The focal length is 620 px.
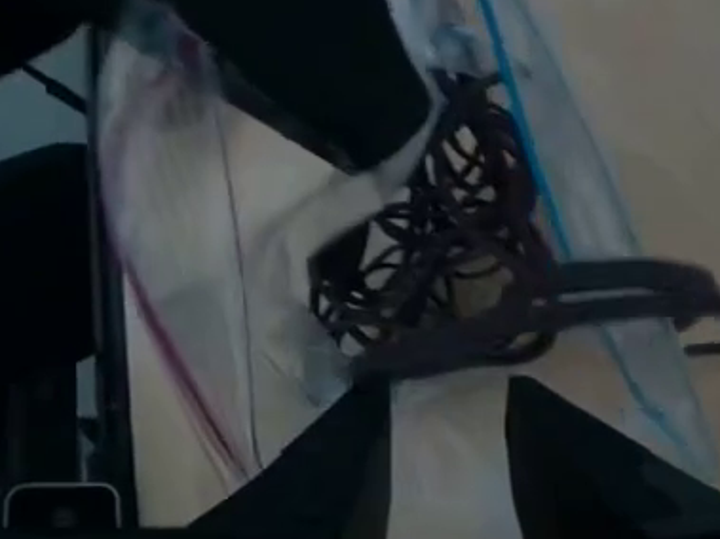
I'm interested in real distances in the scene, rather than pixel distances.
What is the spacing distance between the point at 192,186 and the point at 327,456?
0.747 ft

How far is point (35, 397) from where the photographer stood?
9.47 inches

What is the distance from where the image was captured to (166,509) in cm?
23.4

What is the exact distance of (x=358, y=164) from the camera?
0.278 feet

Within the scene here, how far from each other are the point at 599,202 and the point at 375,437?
132 mm

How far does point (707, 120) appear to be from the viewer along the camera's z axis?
0.568 feet

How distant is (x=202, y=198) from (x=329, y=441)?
0.215m

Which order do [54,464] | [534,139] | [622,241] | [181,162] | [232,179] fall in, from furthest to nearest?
1. [181,162]
2. [232,179]
3. [54,464]
4. [534,139]
5. [622,241]

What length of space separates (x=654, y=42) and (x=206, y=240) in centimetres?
18.4

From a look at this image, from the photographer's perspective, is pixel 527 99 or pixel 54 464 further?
pixel 54 464

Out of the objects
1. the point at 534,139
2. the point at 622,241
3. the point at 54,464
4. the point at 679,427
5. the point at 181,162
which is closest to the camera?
the point at 679,427

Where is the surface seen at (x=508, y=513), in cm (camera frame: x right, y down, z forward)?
(4.2, 6.9, 16.9)

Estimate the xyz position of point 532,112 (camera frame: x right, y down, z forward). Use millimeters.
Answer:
(57, -51, 203)

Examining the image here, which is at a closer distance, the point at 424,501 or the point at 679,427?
the point at 679,427

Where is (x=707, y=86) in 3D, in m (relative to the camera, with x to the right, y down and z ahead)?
(0.101, -0.053, 0.176)

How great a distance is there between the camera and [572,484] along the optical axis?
6.9 centimetres

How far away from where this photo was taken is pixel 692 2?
186mm

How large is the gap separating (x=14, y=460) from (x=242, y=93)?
19.7 cm

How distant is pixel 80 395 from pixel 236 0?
23.3 cm

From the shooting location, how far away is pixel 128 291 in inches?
11.14

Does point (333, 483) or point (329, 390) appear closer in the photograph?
point (333, 483)

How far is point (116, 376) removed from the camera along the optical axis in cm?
27.1

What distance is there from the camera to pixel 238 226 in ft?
0.848
